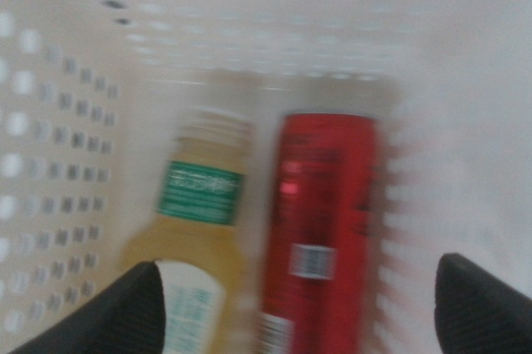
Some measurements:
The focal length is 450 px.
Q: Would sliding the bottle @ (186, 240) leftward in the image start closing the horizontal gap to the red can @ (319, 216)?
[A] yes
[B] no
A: [B] no
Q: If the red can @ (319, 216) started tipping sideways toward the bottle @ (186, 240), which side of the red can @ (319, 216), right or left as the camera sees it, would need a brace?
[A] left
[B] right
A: [A] left
